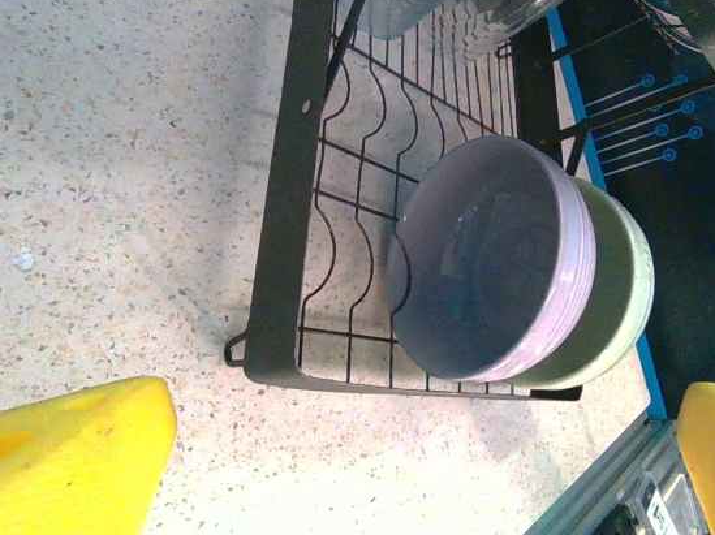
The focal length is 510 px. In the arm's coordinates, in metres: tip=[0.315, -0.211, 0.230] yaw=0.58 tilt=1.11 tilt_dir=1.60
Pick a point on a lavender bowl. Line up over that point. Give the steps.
Lavender bowl: at (489, 254)
Going straight down, the gripper lands at: (85, 417)
Gap right in the image ≈ 0.203 m
Gap up in the image ≈ 0.112 m
Image right, in the arm's axes = (cos(yaw), sin(yaw)) = (cos(0.58), sin(0.58)) = (0.836, 0.548)
Image up, in the arm's axes = (-sin(yaw), cos(yaw)) = (-0.548, 0.836)
Move = gap right × image right + gap up × image up = 0.203 × (0.836, 0.548) + 0.112 × (-0.548, 0.836) = (0.108, 0.205) m
Goal = tip + move = (0.315, -0.211) + (0.108, 0.205) = (0.423, -0.006) m
Length of the move = √(0.108² + 0.205²) = 0.232 m
Lined up before the move (within 0.02 m)? 0.232 ≥ 0.02, so no
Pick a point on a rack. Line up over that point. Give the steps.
Rack: at (279, 171)
Going straight down, the gripper lands at: (85, 417)
Gap right in the image ≈ 0.058 m
Gap up in the image ≈ 0.136 m
Image right, in the arm's axes = (cos(yaw), sin(yaw)) = (cos(0.58), sin(0.58)) = (0.836, 0.548)
Image up, in the arm's axes = (-sin(yaw), cos(yaw)) = (-0.548, 0.836)
Move = gap right × image right + gap up × image up = 0.058 × (0.836, 0.548) + 0.136 × (-0.548, 0.836) = (-0.026, 0.145) m
Goal = tip + move = (0.315, -0.211) + (-0.026, 0.145) = (0.289, -0.066) m
Length of the move = √((-0.026)² + 0.145²) = 0.147 m
Lined up before the move (within 0.02 m)? 0.147 ≥ 0.02, so no
